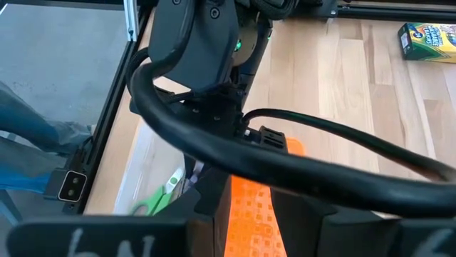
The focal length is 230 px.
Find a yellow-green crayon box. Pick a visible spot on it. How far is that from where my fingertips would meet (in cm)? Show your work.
Where the fingertips would meet: at (250, 168), depth ≈ 10.9 cm
Yellow-green crayon box: at (429, 40), depth ≈ 44.1 cm
Ahead = object depth - fingertip depth = 44.1 - 10.9 = 33.2 cm
Right of the fingertips ≈ 37.8 cm
Down from the fingertips ≈ -18.7 cm
Total distance = sqrt(ahead^2 + right^2 + down^2) = sqrt(33.2^2 + 37.8^2 + (-18.7)^2) = 53.7 cm
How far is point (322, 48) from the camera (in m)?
0.482
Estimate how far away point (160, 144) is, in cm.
40.9
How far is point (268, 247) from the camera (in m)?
0.339
